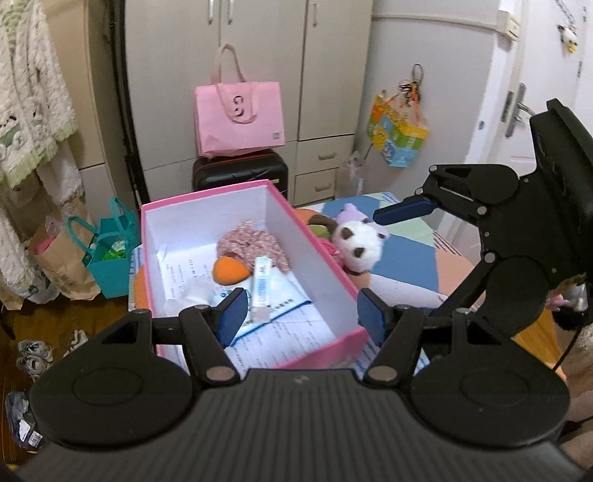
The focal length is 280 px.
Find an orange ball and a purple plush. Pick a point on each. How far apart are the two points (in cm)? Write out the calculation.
Orange ball: at (227, 271), depth ≈ 38.8 cm
Purple plush: at (348, 213), depth ≈ 52.2 cm
Difference across the image ≈ 21.8 cm
Depth difference = 52.2 - 38.8 = 13.4 cm
Total distance = √(difference across the image² + depth difference²) = √(21.8² + 13.4²) = 25.6 cm
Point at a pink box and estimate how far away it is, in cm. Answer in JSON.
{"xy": [196, 218], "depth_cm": 42.1}
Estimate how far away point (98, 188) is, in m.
1.003
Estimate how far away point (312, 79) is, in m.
1.095
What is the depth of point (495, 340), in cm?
6.6
